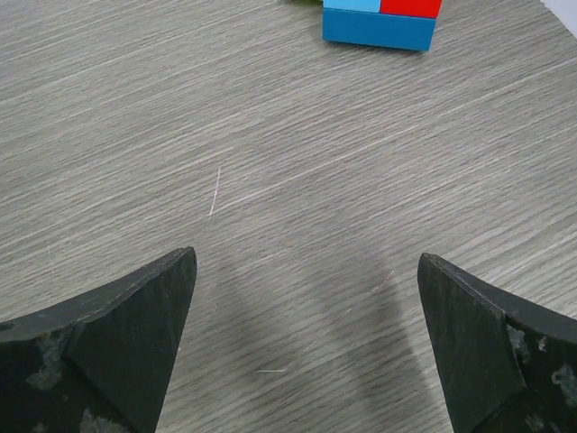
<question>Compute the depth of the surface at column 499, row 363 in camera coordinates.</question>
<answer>The camera's distance to the surface at column 499, row 363 comes out to 8.3 centimetres.</answer>
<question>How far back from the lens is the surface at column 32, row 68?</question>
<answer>The camera's distance to the surface at column 32, row 68 comes out to 25.7 centimetres.</answer>
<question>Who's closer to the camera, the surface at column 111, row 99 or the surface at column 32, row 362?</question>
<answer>Looking at the surface at column 111, row 99 and the surface at column 32, row 362, the camera sits closer to the surface at column 32, row 362.</answer>
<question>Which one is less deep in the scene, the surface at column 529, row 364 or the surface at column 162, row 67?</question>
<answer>Between the surface at column 529, row 364 and the surface at column 162, row 67, the lens is nearest to the surface at column 529, row 364.</answer>
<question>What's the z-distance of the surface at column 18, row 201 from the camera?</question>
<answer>The z-distance from the camera to the surface at column 18, row 201 is 21.9 centimetres.</answer>
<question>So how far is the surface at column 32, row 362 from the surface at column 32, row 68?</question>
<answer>The surface at column 32, row 68 lies at a distance from the surface at column 32, row 362 of about 25.5 centimetres.</answer>
